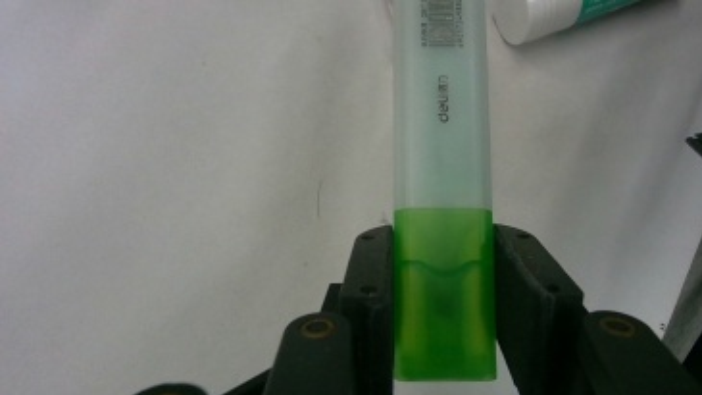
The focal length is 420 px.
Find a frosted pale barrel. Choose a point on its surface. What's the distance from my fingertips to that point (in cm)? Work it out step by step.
Where the fingertips would meet: at (443, 259), depth: about 11.4 cm
Frosted pale barrel: at (443, 145), depth: about 8.9 cm
Ahead = object depth - fingertip depth = 8.9 - 11.4 = -2.5 cm
Right of the fingertips: about -0.2 cm
Down from the fingertips: about -2.6 cm
Distance = sqrt(ahead^2 + right^2 + down^2) = sqrt((-2.5)^2 + (-0.2)^2 + (-2.6)^2) = 3.6 cm
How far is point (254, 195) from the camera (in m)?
0.162
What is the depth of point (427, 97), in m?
0.091
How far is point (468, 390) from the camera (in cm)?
16.3
